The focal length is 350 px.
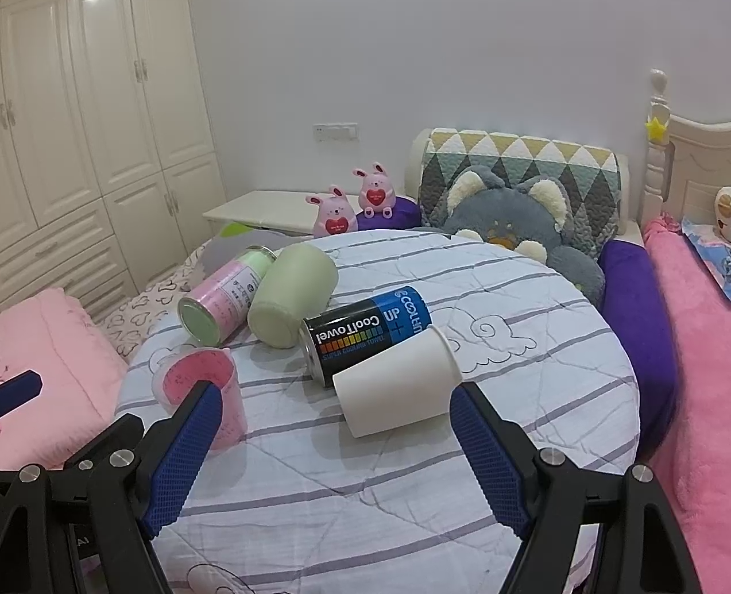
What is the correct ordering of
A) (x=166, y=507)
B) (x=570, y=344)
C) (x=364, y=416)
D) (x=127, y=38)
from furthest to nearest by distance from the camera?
(x=127, y=38)
(x=570, y=344)
(x=364, y=416)
(x=166, y=507)

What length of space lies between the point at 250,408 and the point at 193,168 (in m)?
2.009

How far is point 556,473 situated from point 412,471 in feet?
0.600

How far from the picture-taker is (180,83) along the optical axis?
5.195 ft

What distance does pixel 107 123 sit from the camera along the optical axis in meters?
1.299

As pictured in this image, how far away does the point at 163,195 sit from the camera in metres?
1.734

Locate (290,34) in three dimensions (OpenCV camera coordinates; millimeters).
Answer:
(-316, -1208, 1269)

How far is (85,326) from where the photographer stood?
2.682 ft

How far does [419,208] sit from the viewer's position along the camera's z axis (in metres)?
1.150

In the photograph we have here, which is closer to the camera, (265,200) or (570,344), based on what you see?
(570,344)

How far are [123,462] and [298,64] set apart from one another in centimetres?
171.1

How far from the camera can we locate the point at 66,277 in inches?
51.82

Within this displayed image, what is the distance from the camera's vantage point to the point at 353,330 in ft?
0.971

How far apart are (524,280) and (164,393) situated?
1.390ft

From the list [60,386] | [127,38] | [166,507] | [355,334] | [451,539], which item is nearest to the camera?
[166,507]

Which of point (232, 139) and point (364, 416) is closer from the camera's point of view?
point (364, 416)

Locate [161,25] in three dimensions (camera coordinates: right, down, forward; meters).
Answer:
(-1.120, -1.565, 1.316)

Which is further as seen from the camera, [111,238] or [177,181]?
[177,181]

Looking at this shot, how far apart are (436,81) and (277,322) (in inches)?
46.15

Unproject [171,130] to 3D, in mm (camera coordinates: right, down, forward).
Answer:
(-1092, -966, 1647)

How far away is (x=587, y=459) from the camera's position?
0.212 meters

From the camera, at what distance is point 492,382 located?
29.8 cm

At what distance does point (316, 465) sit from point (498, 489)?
0.641 ft
